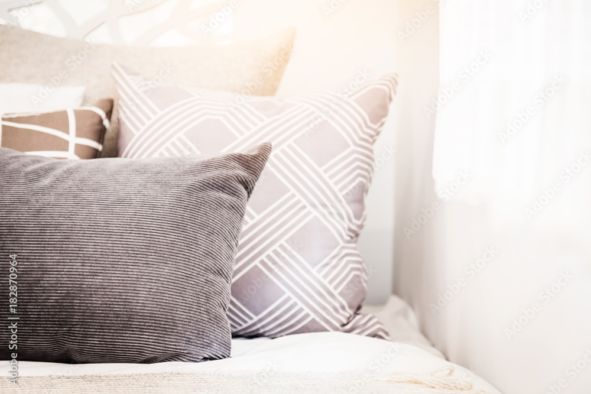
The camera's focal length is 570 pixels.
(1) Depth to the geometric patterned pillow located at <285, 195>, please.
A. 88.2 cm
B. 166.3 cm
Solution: A.
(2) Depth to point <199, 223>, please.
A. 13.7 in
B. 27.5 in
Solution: B.
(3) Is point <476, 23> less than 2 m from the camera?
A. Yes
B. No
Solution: A.
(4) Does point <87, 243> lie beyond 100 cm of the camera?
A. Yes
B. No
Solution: B.
